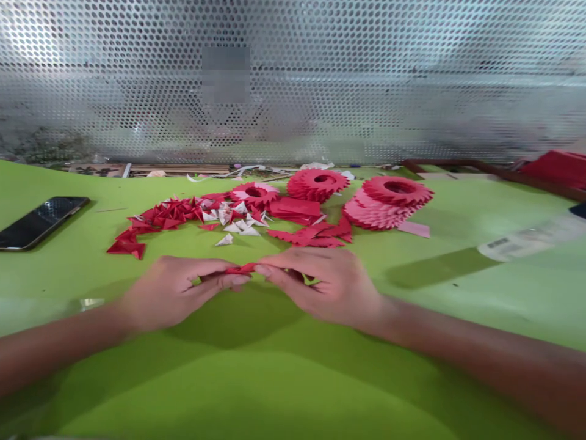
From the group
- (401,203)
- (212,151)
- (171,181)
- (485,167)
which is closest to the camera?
(401,203)

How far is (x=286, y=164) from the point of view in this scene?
0.59 meters

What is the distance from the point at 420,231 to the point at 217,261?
37.3 cm

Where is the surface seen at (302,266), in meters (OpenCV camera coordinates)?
(0.006, 0.052, 0.176)

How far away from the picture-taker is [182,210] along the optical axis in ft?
1.04

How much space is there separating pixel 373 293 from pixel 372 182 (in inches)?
10.04

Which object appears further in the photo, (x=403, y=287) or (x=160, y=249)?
(x=403, y=287)

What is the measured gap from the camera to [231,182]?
1.486 ft

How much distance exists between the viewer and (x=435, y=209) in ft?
1.63

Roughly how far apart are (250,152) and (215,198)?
0.38 meters

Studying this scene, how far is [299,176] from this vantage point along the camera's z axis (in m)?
0.41

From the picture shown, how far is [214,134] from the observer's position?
0.71 metres

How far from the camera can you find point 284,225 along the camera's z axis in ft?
1.19

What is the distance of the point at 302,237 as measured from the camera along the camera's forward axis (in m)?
0.32

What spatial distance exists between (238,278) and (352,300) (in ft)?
0.32

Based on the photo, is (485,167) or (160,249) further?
(485,167)

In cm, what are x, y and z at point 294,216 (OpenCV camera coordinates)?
(-0.1, -0.9, 37.3)

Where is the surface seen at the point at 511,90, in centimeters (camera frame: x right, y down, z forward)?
(99.0, -82.1, 123.0)

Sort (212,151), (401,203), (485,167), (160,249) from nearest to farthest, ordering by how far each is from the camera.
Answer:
(160,249) < (401,203) < (212,151) < (485,167)

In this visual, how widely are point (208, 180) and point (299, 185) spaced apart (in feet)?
0.73

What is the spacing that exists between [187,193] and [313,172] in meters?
0.28

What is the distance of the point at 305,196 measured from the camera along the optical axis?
411mm
